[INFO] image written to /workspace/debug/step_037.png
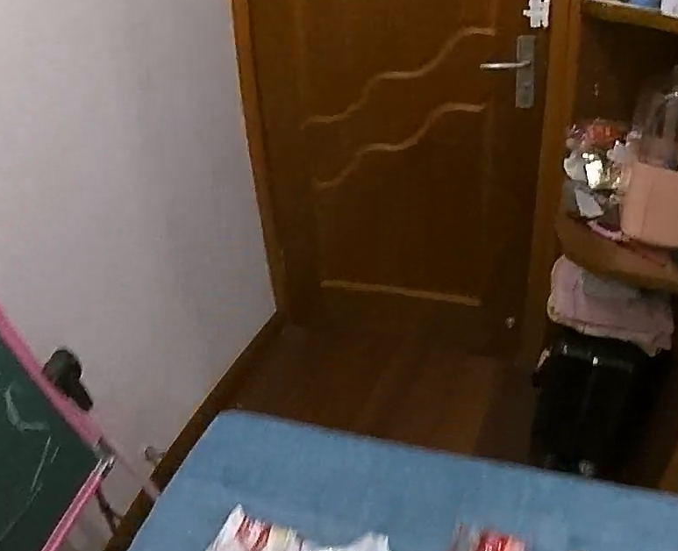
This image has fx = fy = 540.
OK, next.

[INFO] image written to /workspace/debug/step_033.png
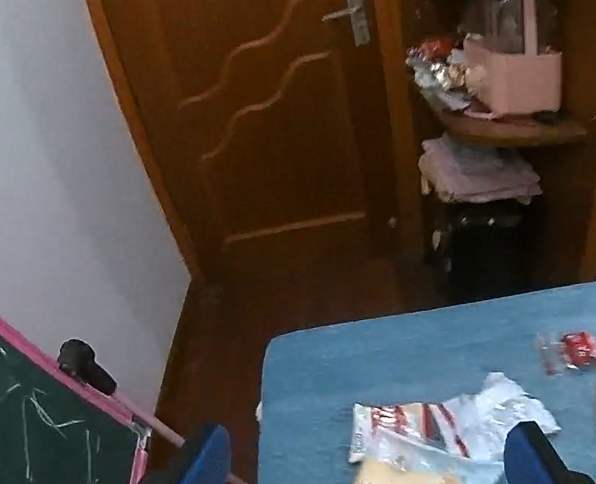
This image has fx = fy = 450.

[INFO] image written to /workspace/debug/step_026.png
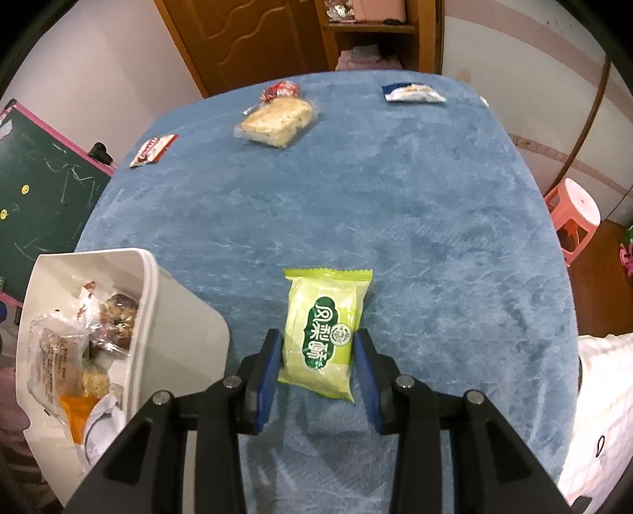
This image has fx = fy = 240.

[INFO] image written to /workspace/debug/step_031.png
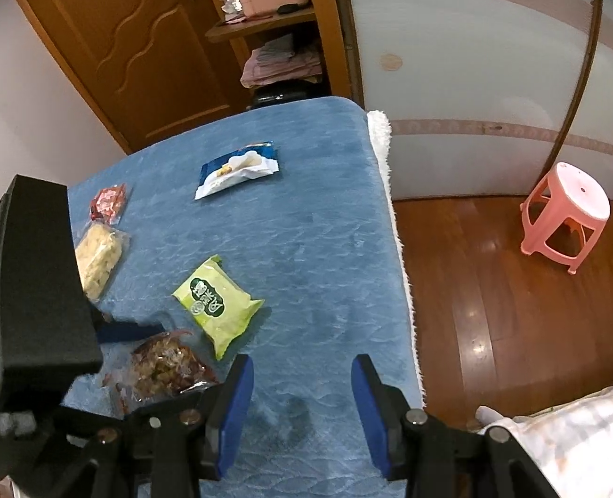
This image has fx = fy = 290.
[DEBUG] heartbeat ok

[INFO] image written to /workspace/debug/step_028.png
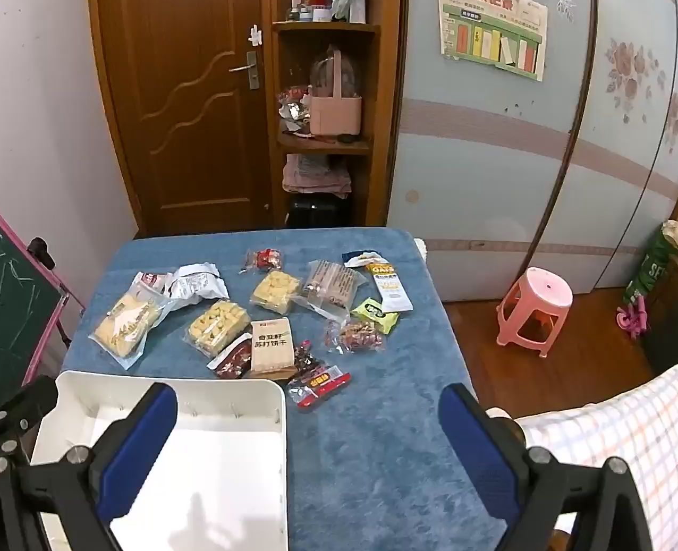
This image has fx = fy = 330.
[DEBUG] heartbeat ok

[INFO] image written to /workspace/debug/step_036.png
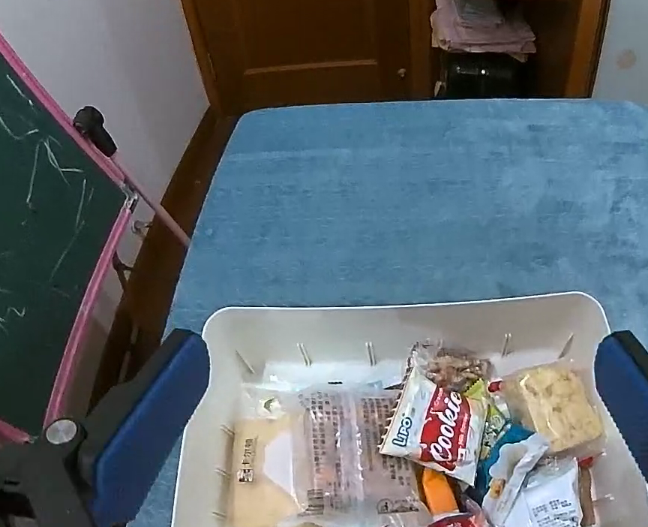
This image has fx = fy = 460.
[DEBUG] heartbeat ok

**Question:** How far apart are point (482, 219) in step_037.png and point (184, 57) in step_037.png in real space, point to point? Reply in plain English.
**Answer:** Around 0.92 metres.

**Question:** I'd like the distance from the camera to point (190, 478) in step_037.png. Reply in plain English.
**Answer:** Depth: 0.55 metres.

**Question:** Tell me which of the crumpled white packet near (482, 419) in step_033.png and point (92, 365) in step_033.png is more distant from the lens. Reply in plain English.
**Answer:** Point (92, 365) in step_033.png is the more distant one.

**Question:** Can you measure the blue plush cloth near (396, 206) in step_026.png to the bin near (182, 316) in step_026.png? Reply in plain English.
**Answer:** Around 0.16 metres, point to point.

